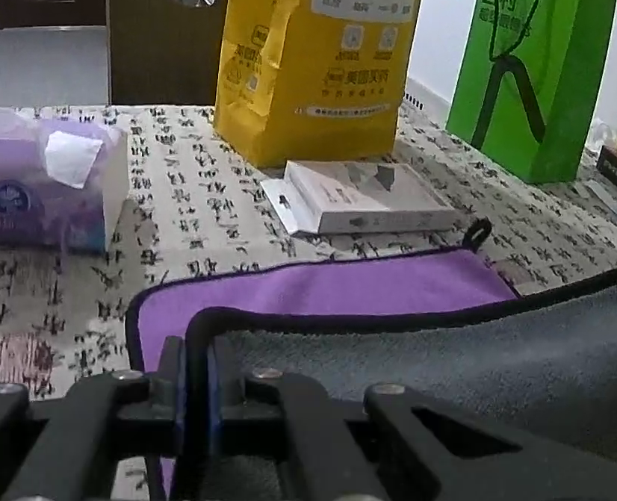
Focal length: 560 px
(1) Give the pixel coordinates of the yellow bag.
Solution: 324,13
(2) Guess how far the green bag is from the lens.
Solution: It's roughly 58.6 cm from the lens.
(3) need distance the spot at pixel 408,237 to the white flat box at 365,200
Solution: Close to 4.9 cm.
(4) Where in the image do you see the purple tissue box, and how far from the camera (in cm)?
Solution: 29,193, 33.9 cm
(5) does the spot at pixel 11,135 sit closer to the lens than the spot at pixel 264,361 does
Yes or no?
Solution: no
